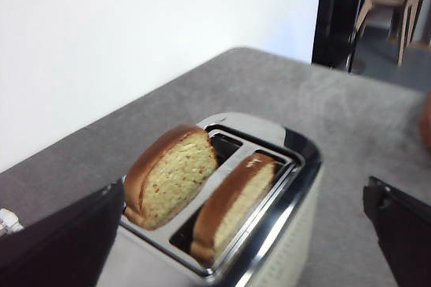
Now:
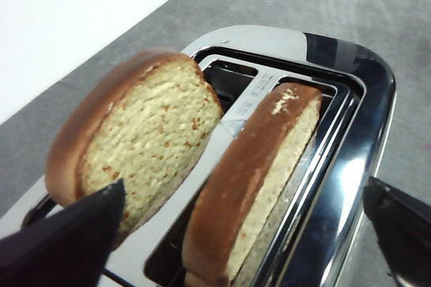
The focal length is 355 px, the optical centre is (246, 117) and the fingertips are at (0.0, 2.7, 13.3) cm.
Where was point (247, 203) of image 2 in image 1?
[229, 207]
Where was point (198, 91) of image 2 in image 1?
[206, 150]
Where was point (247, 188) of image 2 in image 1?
[230, 200]
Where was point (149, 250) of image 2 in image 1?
[171, 233]
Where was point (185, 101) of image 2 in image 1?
[198, 155]
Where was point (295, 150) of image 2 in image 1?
[256, 188]
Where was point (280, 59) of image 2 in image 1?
[257, 138]
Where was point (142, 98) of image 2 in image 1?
[178, 150]
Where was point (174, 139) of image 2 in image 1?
[188, 176]
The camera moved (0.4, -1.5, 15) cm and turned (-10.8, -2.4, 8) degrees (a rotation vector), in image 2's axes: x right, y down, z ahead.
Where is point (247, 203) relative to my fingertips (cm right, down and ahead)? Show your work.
Same point in image 1: (229, 207)
Lens distortion: small
With the camera's turn undone = (229, 207) rotated by (10.8, 2.4, -8) degrees = (252, 139)
Disparity in y = 139 - 203 = -64 px
Pixels from centre = 139 - 117 = 22 px
Depth = (focal length * move down - pixels from centre * move ahead) / disparity = (355 * (-1.5) - 22 * 15) / (-64) = (-532.5 - 330) / (-64) = -862.5 / (-64) = 13.5 cm
Right of the camera = (x - centre x) * depth / focal length = (247 - 246) * 13.5 / 355 = 0.0 cm
Down from the camera = (y - centre y) * depth / focal length = (203 - 117) * 13.5 / 355 = 3.3 cm
From the fingertips = (right, down, depth) - fingertips = (0.0, 3.3, 13.5) - (0.0, 2.7, 13.3) = (0.0, 0.6, 0.2) cm
Between the fingers? yes
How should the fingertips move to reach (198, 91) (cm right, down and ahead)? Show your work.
Same point in image 1: (206, 150)
Lens distortion: small
With the camera's turn undone = (206, 150) rotated by (10.8, 2.4, -8) degrees = (221, 87)
Disparity in x = 221 - 198 = 23 px
Pixels from centre = 221 - 246 = -25 px
Depth = (focal length * move right - pixels from centre * move ahead) / disparity = (355 * 0.4 - (-25) * 15) / 23 = (142 - (-375)) / 23 = 517 / 23 = 22.5 cm
Right of the camera = (x - centre x) * depth / focal length = (198 - 246) * 22.5 / 355 = -3.0 cm
Down from the camera = (y - centre y) * depth / focal length = (91 - 117) * 22.5 / 355 = -1.6 cm
From the fingertips = (right, down, depth) - fingertips = (-3.0, -1.6, 22.5) - (0.0, 2.7, 13.3) = (-3.0, -4.3, 9.2) cm
Between the fingers? no
